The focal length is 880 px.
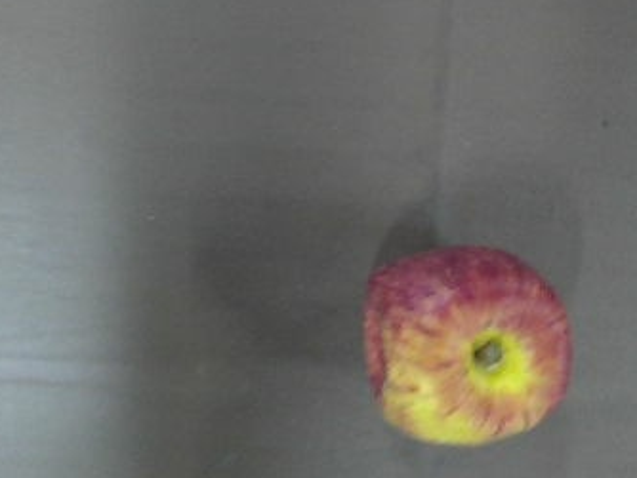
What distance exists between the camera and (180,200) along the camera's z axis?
0.36 meters

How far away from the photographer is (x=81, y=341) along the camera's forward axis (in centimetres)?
36.0

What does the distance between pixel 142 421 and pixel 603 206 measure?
21.1 cm

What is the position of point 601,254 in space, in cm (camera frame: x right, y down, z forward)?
(11.7, 0.6, 37.7)

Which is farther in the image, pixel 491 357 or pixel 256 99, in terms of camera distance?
pixel 256 99

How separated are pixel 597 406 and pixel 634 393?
0.053 feet

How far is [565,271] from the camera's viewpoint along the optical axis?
1.237 ft

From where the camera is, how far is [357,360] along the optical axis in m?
0.37

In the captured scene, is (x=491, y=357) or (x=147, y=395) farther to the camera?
(x=147, y=395)

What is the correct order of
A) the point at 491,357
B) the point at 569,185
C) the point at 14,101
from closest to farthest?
the point at 491,357
the point at 14,101
the point at 569,185

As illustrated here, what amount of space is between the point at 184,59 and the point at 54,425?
16.1cm

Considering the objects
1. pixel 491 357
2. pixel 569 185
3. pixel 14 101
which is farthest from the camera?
pixel 569 185

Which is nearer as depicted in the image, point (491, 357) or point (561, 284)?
point (491, 357)

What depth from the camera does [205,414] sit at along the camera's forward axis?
0.37 m

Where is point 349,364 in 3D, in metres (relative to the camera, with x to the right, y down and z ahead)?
(0.013, 0.053, 0.370)

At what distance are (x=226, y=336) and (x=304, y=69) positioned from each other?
0.11m

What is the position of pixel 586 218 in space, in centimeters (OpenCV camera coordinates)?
(11.0, -0.9, 37.5)

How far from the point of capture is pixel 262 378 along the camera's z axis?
368 millimetres

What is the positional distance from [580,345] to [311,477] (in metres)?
0.12

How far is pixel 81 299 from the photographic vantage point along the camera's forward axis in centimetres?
35.8

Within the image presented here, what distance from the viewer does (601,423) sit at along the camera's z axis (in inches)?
15.07

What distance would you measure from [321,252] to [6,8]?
160 millimetres

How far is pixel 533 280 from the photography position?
327mm
